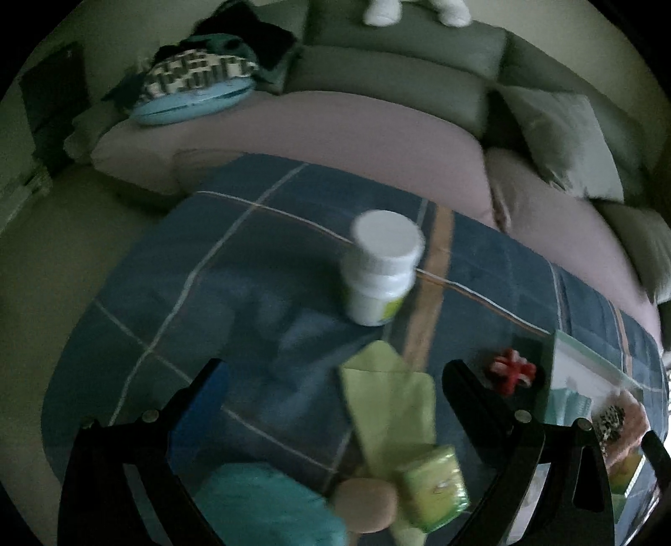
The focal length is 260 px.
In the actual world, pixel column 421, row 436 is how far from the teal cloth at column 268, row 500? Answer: approx. 14 cm
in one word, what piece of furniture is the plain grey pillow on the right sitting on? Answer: sofa
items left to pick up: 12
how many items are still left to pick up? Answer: 12 items left
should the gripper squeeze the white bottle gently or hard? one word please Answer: gently
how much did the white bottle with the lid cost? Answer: i can't tell its price from a photo.
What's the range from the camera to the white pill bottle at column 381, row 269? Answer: approx. 17 cm
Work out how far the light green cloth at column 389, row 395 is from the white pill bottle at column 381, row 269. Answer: approx. 11 cm
